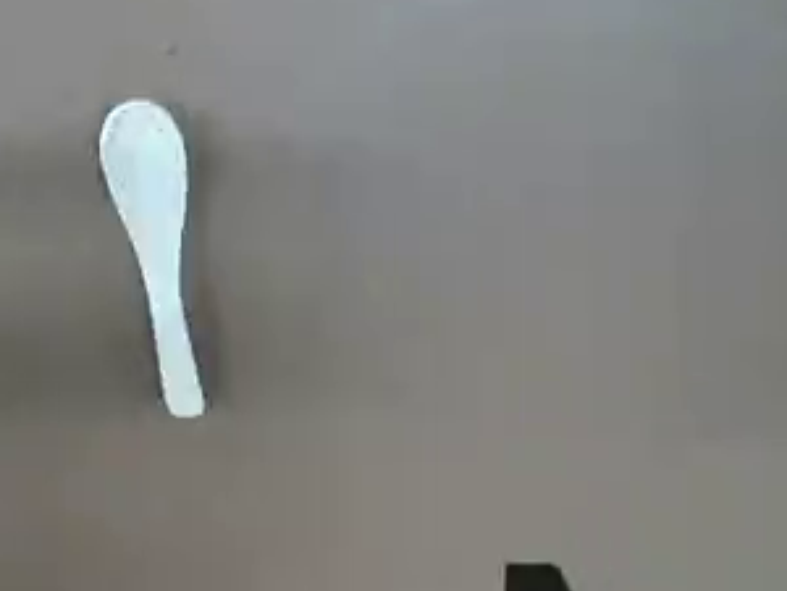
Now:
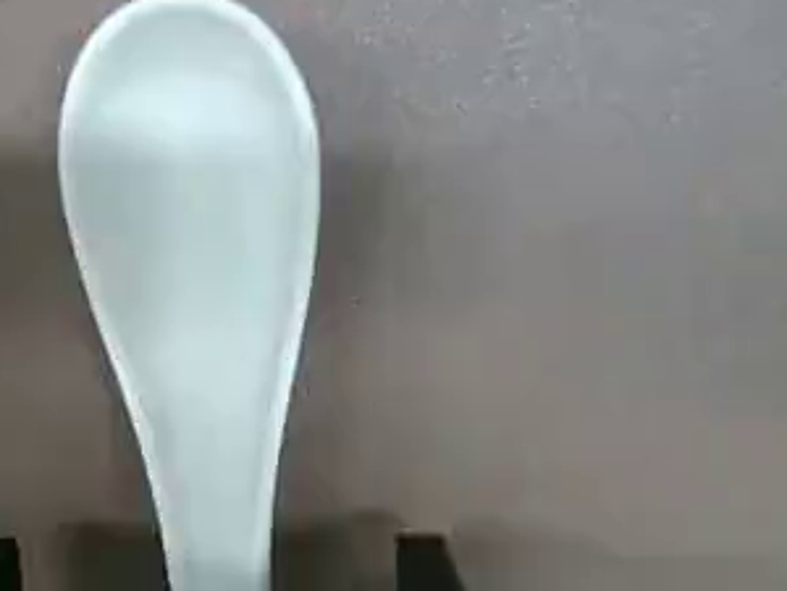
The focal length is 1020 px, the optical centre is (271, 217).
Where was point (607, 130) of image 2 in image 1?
[286, 125]
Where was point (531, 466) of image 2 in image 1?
[271, 245]
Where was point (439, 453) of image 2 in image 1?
[238, 243]
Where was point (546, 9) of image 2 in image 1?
[261, 85]
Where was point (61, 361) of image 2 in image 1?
[103, 219]
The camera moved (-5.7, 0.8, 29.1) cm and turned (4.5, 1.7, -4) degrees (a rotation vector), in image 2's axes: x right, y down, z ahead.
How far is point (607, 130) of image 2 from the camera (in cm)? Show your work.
In image 1: (286, 125)
Lens distortion: small
With the camera's turn undone = (286, 125) rotated by (-4.5, -1.7, 4) degrees = (259, 206)
Disparity in x = 259 - 607 = -348 px
Pixels from centre = 259 - 271 = -12 px
Depth = (focal length × move right - pixels from centre × move ahead) / disparity = (1020 × (-5.7) - (-12) × 29.1) / (-348) = (-5814 - (-349.2)) / (-348) = -5464.8 / (-348) = 15.7 cm
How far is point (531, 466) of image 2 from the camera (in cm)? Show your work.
In image 1: (271, 245)
Lens distortion: small
With the camera's turn undone = (271, 245) rotated by (-4.5, -1.7, 4) degrees = (236, 324)
Disparity in x = 236 - 531 = -295 px
Pixels from centre = 236 - 271 = -35 px
Depth = (focal length × move right - pixels from centre × move ahead) / disparity = (1020 × (-5.7) - (-35) × 29.1) / (-295) = (-5814 - (-1018.5)) / (-295) = -4795.5 / (-295) = 16.3 cm
